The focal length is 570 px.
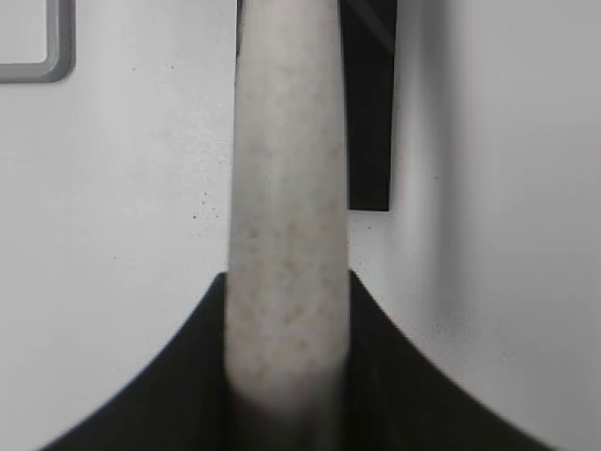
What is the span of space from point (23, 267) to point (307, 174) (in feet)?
0.863

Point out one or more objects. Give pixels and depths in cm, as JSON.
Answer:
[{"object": "black stand", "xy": [370, 70], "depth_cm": 27.1}, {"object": "board", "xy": [52, 58], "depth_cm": 28.7}]

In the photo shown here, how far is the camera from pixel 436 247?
0.280 meters

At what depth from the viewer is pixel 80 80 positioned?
291 millimetres

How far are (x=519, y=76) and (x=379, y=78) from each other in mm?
65

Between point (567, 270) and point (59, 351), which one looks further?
point (59, 351)

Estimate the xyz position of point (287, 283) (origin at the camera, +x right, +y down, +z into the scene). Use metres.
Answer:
(-0.002, 0.008, 0.085)

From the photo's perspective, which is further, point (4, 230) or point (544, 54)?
point (4, 230)

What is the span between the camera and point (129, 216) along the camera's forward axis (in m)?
0.294

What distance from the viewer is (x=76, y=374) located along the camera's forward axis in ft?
0.996

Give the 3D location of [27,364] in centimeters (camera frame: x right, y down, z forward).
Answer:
(-14.4, 7.3, 30.6)

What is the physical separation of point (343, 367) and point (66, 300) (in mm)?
248

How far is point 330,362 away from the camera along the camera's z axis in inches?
3.44

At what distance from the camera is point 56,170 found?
0.296 metres

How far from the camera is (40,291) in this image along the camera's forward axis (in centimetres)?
30.2

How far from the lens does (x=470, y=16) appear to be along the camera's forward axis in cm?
26.9
